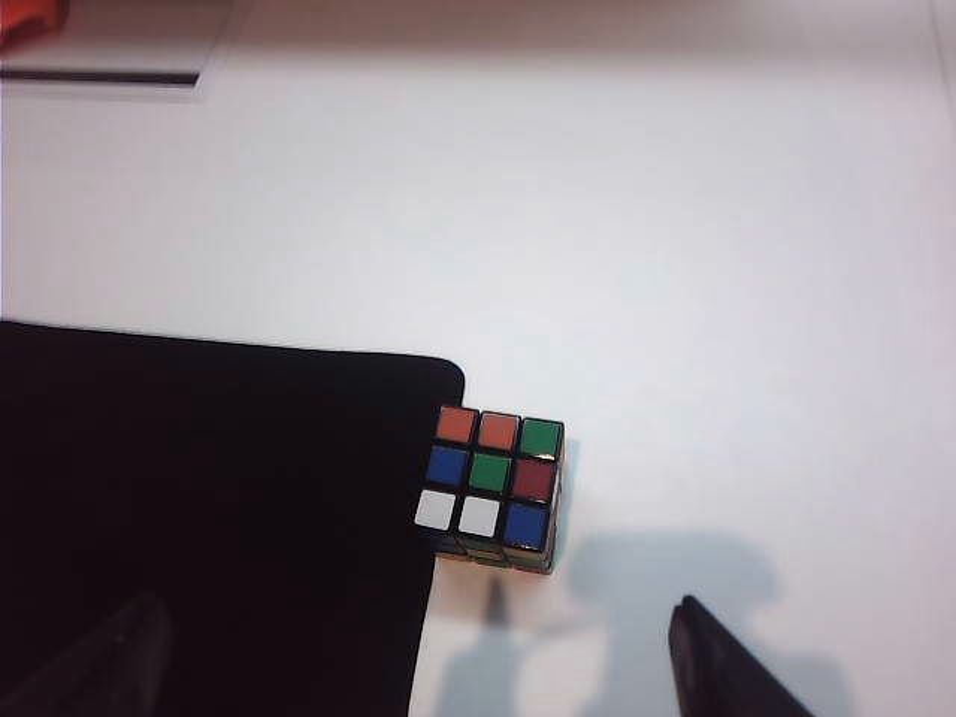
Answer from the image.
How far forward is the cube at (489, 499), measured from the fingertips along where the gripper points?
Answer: 148 mm.
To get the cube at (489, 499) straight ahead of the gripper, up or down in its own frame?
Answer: Down.
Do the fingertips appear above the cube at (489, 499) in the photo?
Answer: No.
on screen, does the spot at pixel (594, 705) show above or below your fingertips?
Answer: Below.
